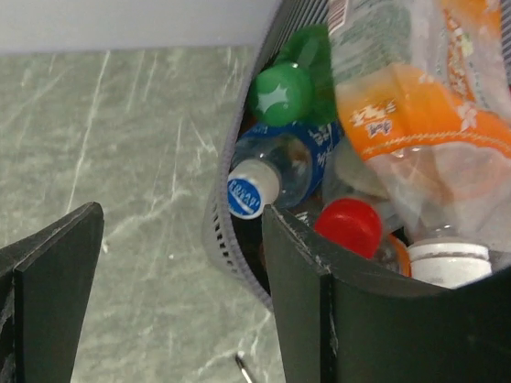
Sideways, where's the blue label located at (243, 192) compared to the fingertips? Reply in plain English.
I'd say 32 mm right.
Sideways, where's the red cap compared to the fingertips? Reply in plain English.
I'd say 81 mm right.
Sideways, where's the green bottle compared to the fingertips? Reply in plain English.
I'd say 53 mm right.
